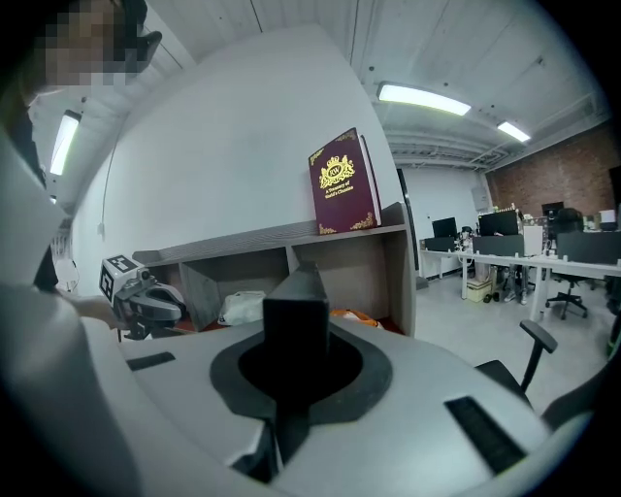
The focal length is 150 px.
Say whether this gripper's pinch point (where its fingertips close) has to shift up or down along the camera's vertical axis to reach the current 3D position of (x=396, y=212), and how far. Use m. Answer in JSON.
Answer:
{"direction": "up", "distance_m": 0.127}

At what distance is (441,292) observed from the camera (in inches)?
86.81

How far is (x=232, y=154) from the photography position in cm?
43.8

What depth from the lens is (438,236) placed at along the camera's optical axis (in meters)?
2.44

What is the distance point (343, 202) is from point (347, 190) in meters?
0.03

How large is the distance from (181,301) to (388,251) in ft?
1.59

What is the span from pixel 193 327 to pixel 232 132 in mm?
693

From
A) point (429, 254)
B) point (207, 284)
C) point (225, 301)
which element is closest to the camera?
point (225, 301)

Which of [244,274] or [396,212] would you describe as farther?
[244,274]

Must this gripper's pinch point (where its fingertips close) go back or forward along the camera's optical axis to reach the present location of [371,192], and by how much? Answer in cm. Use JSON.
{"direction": "forward", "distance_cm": 15.1}

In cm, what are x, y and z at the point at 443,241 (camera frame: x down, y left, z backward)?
(-6.6, -257.1, -219.4)

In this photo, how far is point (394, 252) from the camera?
340mm

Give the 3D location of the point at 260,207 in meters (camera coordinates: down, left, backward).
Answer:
(-0.116, 0.150, -0.432)

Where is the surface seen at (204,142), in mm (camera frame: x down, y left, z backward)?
(-420, 429, -447)

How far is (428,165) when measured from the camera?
2.83m

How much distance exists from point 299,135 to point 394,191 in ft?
1.18

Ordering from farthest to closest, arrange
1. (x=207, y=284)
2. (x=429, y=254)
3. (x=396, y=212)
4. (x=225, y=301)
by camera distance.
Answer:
(x=429, y=254) > (x=207, y=284) > (x=225, y=301) > (x=396, y=212)

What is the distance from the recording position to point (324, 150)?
1.065ft

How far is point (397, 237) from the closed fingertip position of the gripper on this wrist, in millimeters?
309

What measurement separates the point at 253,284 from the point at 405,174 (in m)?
4.06

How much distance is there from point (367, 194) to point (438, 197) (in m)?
4.25

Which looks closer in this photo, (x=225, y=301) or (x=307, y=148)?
(x=225, y=301)

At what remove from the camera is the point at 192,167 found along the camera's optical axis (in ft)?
1.48

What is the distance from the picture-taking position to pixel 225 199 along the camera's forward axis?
44.1 centimetres

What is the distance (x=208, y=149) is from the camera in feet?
1.46

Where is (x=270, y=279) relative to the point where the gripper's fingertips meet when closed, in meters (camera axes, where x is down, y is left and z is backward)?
(0.054, 0.113, -0.333)

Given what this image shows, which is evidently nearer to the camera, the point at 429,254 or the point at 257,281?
the point at 257,281
